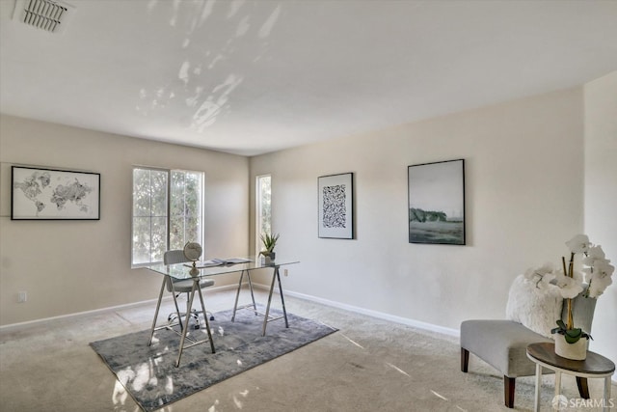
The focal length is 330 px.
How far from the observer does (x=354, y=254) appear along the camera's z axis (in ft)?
14.6

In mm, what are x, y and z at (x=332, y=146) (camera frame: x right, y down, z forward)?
(347, -879, 4789)

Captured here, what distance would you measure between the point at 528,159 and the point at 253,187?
14.2 feet

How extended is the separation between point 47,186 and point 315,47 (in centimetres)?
371

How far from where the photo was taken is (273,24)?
6.35 feet

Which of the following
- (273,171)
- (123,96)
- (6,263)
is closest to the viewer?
(123,96)

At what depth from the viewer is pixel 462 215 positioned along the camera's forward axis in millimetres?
3465

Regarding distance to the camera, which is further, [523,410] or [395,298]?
[395,298]

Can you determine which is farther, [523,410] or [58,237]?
[58,237]

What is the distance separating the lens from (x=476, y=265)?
339 cm

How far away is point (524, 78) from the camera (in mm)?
2695

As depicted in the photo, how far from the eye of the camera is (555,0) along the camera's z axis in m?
1.73

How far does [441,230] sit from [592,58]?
1923 millimetres

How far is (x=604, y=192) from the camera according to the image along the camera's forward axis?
263 centimetres

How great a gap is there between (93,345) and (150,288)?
1.60 metres

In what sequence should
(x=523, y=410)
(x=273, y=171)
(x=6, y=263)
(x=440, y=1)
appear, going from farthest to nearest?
(x=273, y=171) → (x=6, y=263) → (x=523, y=410) → (x=440, y=1)

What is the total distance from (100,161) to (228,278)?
271cm

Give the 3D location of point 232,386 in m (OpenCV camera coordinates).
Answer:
(-0.58, 1.37, 2.48)

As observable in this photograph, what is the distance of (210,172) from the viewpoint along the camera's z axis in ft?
18.2

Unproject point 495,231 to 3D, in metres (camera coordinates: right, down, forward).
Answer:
(1.88, 0.25, 3.28)

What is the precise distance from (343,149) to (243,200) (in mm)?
2303

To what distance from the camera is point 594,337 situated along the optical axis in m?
2.74

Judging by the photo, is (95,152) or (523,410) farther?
(95,152)
